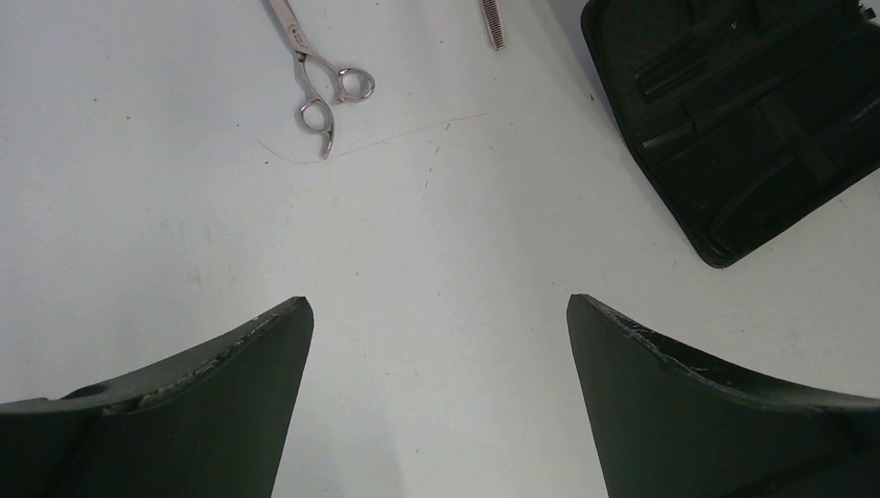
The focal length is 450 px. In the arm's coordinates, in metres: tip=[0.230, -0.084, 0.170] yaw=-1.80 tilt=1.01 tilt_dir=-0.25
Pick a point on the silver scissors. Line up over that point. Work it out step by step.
Silver scissors: at (303, 51)
Where the gripper would land: (434, 309)
Error right in the image ≈ -0.095 m
Error up in the image ≈ 0.188 m
Image right, in the arm's axes = (cos(yaw), sin(yaw)) = (cos(-1.80), sin(-1.80)) = (-0.227, -0.974)
Image up, in the arm's axes = (-sin(yaw), cos(yaw)) = (0.974, -0.227)
Move = error right × image right + error up × image up = -0.095 × (-0.227, -0.974) + 0.188 × (0.974, -0.227) = (0.205, 0.050) m
New position = tip + move = (0.230, -0.084) + (0.205, 0.050) = (0.435, -0.034) m
Distance to move = √(0.205² + 0.050²) = 0.211 m
Lined up before moving (within 0.02 m)? 0.211 ≥ 0.02, so no
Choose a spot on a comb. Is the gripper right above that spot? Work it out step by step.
Comb: at (493, 20)
Where the gripper would land: (434, 309)
Error right in the image ≈ 0.046 m
Error up in the image ≈ 0.217 m
Image right, in the arm's axes = (cos(yaw), sin(yaw)) = (cos(-1.80), sin(-1.80)) = (-0.227, -0.974)
Image up, in the arm's axes = (-sin(yaw), cos(yaw)) = (0.974, -0.227)
Move = error right × image right + error up × image up = 0.046 × (-0.227, -0.974) + 0.217 × (0.974, -0.227) = (0.201, -0.094) m
New position = tip + move = (0.230, -0.084) + (0.201, -0.094) = (0.431, -0.178) m
Distance to move = √(0.201² + (-0.094)²) = 0.222 m
Lined up (within 0.02 m)? 0.222 ≥ 0.02, so no
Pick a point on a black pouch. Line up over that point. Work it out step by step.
Black pouch: at (741, 78)
Where the gripper would land: (434, 309)
Error right in the image ≈ 0.230 m
Error up in the image ≈ 0.170 m
Image right, in the arm's axes = (cos(yaw), sin(yaw)) = (cos(-1.80), sin(-1.80)) = (-0.227, -0.974)
Image up, in the arm's axes = (-sin(yaw), cos(yaw)) = (0.974, -0.227)
Move = error right × image right + error up × image up = 0.230 × (-0.227, -0.974) + 0.170 × (0.974, -0.227) = (0.113, -0.263) m
New position = tip + move = (0.230, -0.084) + (0.113, -0.263) = (0.343, -0.347) m
Distance to move = √(0.113² + (-0.263)²) = 0.286 m
Lined up before moving (within 0.02 m)? 0.286 ≥ 0.02, so no
